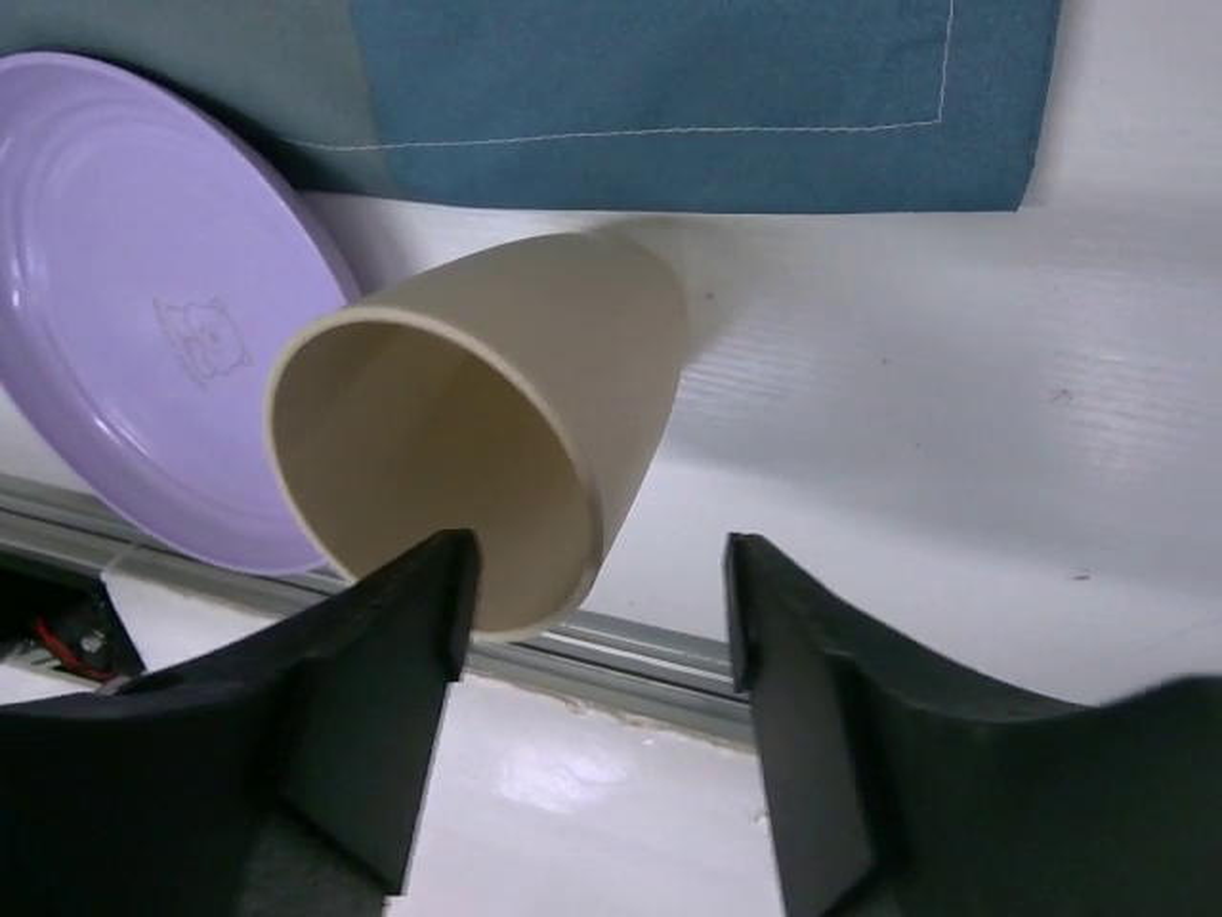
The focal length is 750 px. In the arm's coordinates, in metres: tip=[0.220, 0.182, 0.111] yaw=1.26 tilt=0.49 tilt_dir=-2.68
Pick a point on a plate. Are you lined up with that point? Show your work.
Plate: pixel (163, 262)
Where the gripper would land: (598, 549)
Gap right in the picture: about -0.219 m
Gap up in the picture: about 0.013 m
Picture right, in the arm's axes = (cos(yaw), sin(yaw)) = (cos(1.26), sin(1.26)) = (0.306, 0.952)
Picture up, in the arm's axes = (-sin(yaw), cos(yaw)) = (-0.952, 0.306)
Move = gap right * picture right + gap up * picture up = -0.219 * (0.306, 0.952) + 0.013 * (-0.952, 0.306) = (-0.079, -0.205) m
Goal = tip + move = (0.220, 0.182) + (-0.079, -0.205) = (0.141, -0.023) m
Distance to move = sqrt((-0.079)^2 + (-0.205)^2) = 0.220 m
Lined up (within 0.02 m)? 0.220 >= 0.02, so no
